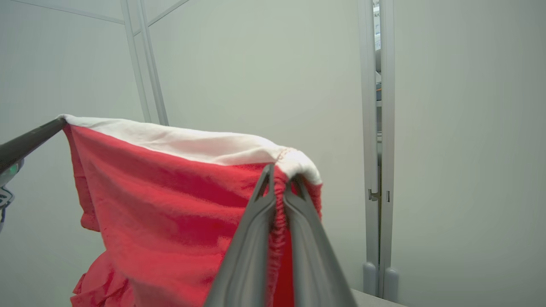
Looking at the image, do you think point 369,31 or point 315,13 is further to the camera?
point 315,13

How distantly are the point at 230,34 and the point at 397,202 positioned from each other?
81.2 cm

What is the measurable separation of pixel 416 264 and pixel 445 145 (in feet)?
1.182

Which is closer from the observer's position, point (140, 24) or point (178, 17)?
point (178, 17)

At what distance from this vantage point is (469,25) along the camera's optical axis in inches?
17.25

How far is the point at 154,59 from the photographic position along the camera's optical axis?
1.067 m

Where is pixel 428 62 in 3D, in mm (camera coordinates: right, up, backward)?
(376, 220, -494)

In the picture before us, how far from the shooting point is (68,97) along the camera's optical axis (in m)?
0.811

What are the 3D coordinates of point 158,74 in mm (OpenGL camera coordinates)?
(-593, 409, -1080)

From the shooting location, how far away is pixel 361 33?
56.1 cm

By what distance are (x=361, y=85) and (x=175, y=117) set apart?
0.894m

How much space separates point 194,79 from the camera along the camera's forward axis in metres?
0.944

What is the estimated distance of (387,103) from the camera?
562mm

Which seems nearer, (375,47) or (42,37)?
(375,47)

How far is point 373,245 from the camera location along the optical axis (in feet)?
2.194

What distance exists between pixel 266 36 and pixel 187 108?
52.7 cm

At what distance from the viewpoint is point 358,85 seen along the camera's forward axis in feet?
1.954
